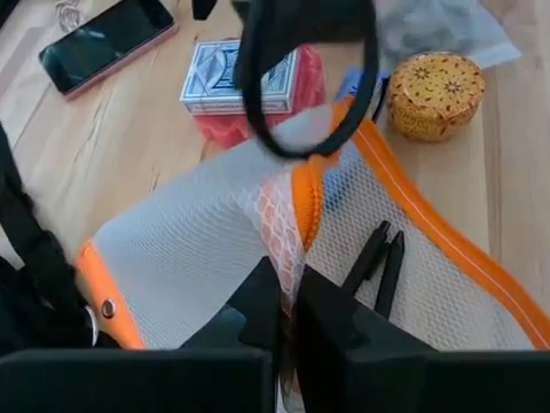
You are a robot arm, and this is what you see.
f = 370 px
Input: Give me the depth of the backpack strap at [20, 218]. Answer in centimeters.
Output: 31 centimeters.
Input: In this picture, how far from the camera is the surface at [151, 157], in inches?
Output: 13 inches.
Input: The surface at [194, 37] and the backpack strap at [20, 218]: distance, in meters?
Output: 0.25 meters.
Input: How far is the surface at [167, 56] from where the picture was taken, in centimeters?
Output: 39 centimeters.
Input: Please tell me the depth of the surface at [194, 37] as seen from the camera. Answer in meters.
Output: 0.40 meters.
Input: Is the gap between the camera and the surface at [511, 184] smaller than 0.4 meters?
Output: Yes.
